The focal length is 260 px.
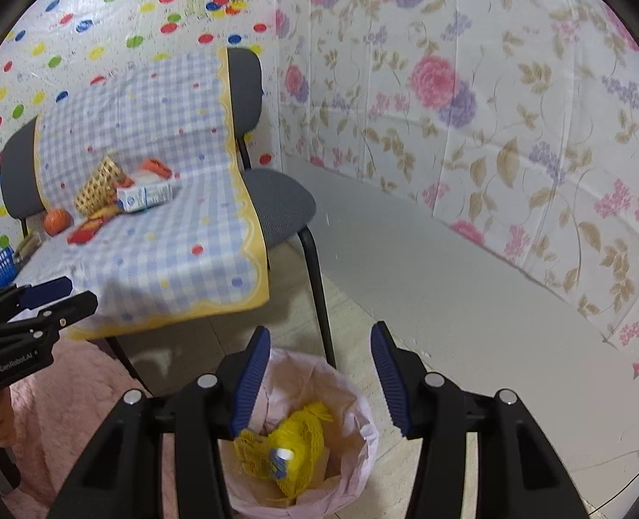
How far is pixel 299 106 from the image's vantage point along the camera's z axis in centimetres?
71.9

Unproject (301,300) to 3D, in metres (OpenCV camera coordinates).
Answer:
(-0.063, 0.141, 0.884)

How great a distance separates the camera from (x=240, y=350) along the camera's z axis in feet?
2.352

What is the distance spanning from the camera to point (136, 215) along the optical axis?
1.311 feet

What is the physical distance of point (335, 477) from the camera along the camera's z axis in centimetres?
30.5

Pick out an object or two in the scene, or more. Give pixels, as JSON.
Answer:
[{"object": "yellow net", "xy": [303, 427]}]

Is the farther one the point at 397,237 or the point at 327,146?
the point at 327,146

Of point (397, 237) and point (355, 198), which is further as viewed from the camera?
point (355, 198)

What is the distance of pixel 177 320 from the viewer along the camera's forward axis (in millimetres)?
331

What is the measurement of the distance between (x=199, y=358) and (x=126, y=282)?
1.632 feet

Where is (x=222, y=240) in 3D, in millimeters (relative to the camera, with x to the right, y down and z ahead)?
(-127, -25, 325)

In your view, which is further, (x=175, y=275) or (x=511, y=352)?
(x=511, y=352)

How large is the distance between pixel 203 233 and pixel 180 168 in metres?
0.350

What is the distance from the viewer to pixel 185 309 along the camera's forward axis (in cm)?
32.5

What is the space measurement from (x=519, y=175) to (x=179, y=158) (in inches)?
28.07

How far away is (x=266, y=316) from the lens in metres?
0.826

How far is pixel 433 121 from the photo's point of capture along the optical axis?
409mm

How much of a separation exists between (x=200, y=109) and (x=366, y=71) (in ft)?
1.312
